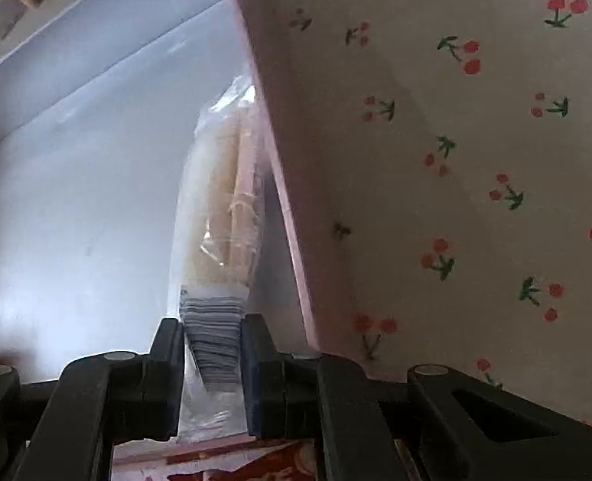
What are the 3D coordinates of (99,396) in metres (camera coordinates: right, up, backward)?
(-0.028, -0.023, -0.078)

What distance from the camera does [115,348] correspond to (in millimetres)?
219

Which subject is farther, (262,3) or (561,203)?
(262,3)

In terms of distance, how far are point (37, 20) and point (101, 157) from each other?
898 millimetres

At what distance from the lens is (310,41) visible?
0.716ft

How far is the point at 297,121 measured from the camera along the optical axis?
184mm

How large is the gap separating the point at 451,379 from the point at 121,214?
0.182 meters

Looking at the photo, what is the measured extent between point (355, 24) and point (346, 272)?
98 millimetres

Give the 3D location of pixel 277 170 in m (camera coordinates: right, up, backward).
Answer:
(-0.005, 0.017, -0.139)

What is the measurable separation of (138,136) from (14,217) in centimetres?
9.0

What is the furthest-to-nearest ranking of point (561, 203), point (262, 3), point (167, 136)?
point (167, 136) > point (262, 3) > point (561, 203)

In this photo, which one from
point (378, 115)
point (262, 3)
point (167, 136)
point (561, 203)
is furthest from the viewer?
point (167, 136)

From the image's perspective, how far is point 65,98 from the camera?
0.917ft

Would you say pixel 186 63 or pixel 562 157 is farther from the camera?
pixel 186 63

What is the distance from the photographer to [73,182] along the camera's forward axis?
258 mm

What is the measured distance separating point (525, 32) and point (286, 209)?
0.111 metres

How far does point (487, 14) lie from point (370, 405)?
0.157 meters

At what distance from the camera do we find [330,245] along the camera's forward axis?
0.174 meters

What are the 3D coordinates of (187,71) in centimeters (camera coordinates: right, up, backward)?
(-4.7, 7.5, -24.2)

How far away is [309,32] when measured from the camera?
0.720 feet

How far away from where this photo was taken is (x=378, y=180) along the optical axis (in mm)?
189

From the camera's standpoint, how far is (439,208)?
0.580 feet
